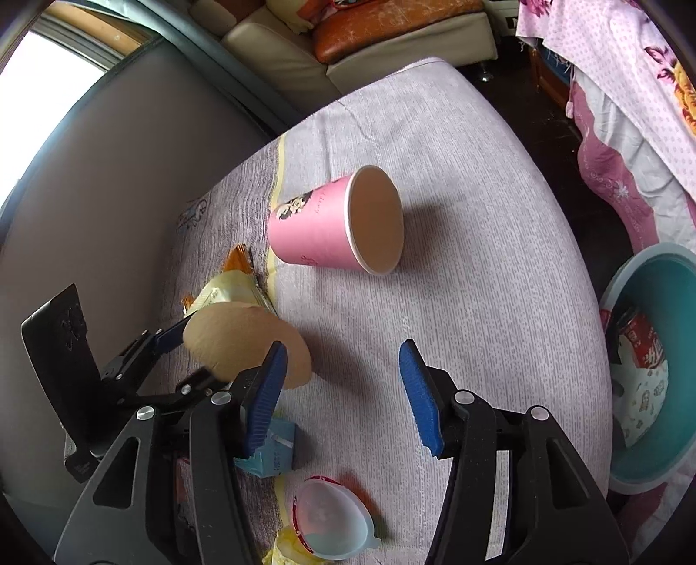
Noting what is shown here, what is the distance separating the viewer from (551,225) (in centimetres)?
14.0

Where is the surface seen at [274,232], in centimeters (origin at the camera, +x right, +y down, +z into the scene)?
(-5.3, -3.6, 19.6)

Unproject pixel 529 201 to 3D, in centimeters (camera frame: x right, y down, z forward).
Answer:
(13.3, -5.7, 15.3)

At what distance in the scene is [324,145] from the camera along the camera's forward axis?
289 mm

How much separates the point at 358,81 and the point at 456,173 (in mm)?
869

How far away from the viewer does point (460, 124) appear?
201mm

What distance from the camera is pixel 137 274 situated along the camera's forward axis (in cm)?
47.2

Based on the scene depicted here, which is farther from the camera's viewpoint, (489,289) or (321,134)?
(321,134)

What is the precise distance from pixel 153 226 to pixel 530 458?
0.731m

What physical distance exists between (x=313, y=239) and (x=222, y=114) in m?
0.980

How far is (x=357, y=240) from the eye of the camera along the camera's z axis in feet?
0.493

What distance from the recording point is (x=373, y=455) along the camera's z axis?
15.9cm

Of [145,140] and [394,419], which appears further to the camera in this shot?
[145,140]

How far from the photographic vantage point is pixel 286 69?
2.324 feet

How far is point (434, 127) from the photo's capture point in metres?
0.217

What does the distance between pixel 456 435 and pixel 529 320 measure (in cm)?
11.6

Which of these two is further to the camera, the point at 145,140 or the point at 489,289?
the point at 145,140
